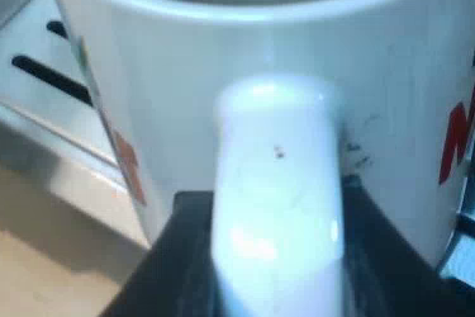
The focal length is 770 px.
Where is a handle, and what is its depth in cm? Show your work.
Pixel: (276, 226)
Opposite edges: (213, 217), (342, 217)
Size in pixels = 342 - 213 = 129 px
Real size ≈ 1.6 cm
Distance from the camera = focal length · real size / size in pixels = 770 · 1.6 / 129 = 9.6 cm
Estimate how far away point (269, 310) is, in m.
0.087
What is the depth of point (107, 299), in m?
0.244
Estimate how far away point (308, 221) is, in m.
0.092
